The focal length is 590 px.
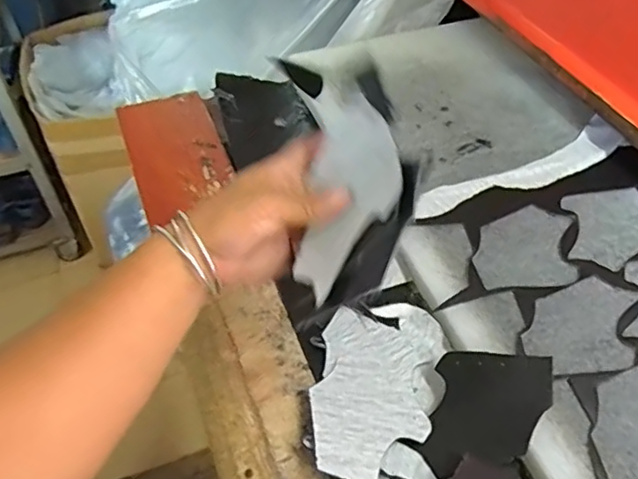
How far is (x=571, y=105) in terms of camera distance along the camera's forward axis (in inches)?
29.91

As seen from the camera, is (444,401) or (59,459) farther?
(444,401)

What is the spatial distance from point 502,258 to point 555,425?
0.600 ft

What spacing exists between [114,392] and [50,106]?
4.445ft

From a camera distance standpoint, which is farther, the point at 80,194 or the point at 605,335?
the point at 80,194

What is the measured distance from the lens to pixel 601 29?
0.669 meters

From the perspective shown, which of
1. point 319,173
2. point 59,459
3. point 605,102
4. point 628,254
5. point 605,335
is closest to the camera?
point 59,459

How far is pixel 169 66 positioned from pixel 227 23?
0.445ft

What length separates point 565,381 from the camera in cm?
50.1

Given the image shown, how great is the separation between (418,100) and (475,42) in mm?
202

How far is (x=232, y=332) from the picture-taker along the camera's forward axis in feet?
1.885

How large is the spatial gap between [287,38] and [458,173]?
48.9 centimetres

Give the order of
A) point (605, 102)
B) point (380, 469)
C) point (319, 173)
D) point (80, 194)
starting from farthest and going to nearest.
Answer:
point (80, 194)
point (605, 102)
point (380, 469)
point (319, 173)

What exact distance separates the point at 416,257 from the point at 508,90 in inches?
13.67

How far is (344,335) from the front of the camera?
57.0 cm

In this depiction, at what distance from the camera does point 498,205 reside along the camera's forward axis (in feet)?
2.123

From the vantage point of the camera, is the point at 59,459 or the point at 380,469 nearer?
the point at 59,459

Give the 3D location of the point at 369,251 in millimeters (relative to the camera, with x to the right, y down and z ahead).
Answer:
(32, 7, 363)

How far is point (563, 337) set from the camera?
533mm

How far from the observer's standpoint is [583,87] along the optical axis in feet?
2.265

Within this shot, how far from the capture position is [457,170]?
2.252 ft

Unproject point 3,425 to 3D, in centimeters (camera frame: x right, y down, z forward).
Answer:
(-16.7, 9.9, 34.1)

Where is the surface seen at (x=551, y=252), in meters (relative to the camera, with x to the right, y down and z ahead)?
(0.246, 0.014, 0.600)
